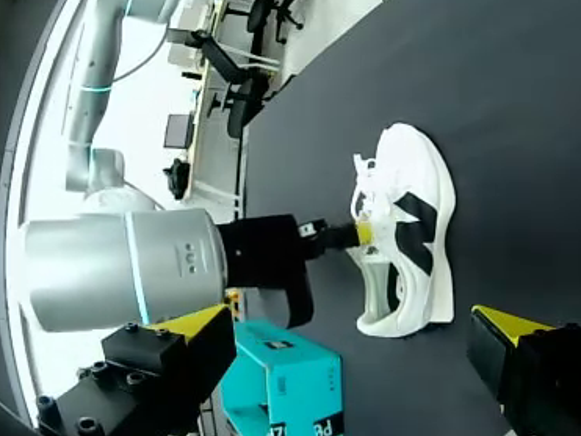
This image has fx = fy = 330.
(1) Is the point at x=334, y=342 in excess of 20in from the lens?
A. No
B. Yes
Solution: B
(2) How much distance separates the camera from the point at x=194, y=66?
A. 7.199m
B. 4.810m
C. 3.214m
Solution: C
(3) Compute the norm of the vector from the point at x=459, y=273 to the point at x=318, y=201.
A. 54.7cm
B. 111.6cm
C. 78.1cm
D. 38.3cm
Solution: D
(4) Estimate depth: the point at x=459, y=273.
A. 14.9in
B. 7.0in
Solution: A
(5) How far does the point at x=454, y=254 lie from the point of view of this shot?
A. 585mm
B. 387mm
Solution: B
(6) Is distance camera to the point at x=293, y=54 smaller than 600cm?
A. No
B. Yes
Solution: B
